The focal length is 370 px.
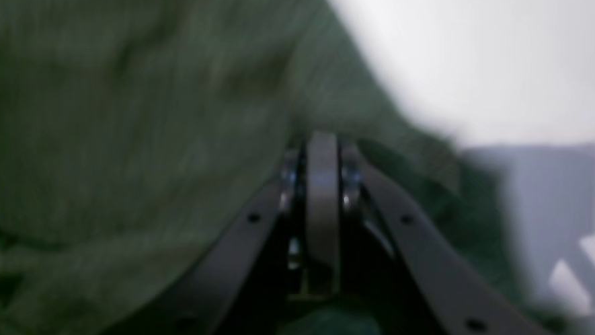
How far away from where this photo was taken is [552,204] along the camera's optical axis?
0.13 m

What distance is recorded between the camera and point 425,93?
5.65 inches

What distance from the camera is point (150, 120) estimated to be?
0.16 meters

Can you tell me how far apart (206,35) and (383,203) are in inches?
4.10

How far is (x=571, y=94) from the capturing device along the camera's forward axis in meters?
0.13

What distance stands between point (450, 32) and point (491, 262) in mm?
89

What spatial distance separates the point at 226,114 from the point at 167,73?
0.096 ft

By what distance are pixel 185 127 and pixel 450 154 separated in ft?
0.34

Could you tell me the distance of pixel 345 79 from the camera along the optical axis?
143 millimetres

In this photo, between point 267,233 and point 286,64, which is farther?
point 286,64

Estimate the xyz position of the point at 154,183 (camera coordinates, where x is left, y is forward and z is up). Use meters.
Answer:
(0.059, 0.158, -0.007)

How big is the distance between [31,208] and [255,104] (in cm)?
11.0

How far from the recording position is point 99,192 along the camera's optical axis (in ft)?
0.54

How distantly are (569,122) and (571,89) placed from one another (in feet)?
0.04

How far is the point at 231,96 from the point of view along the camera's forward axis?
0.495 feet

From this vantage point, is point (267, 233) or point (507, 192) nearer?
point (267, 233)

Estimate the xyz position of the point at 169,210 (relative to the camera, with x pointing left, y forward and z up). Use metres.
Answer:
(0.053, 0.158, -0.018)

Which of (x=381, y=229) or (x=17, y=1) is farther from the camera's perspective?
(x=17, y=1)

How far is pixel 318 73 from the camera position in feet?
0.48

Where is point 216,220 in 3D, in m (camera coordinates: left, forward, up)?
(0.033, 0.156, -0.022)

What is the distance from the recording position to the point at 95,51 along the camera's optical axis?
0.16 meters
